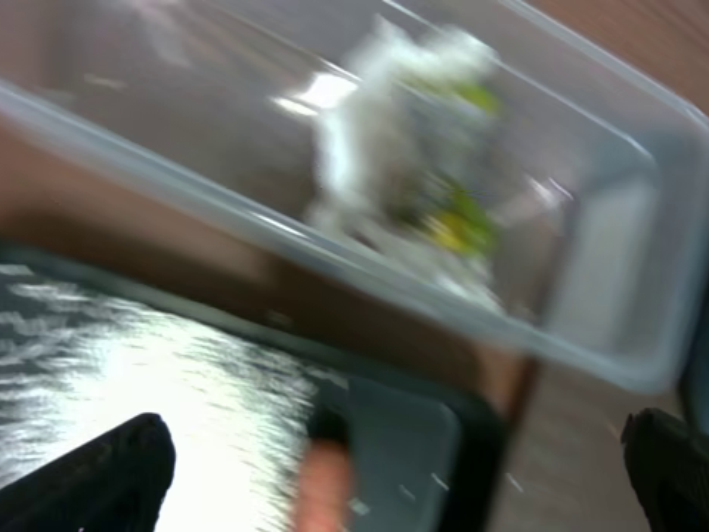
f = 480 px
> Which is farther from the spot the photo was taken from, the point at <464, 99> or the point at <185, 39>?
The point at <185, 39>
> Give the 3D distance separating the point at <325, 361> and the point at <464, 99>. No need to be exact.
6 inches
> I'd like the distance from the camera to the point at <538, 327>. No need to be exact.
11 inches
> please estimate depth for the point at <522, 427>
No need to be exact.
10 inches
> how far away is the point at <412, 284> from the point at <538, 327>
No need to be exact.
6 inches
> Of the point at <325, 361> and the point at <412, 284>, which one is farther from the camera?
The point at <325, 361>
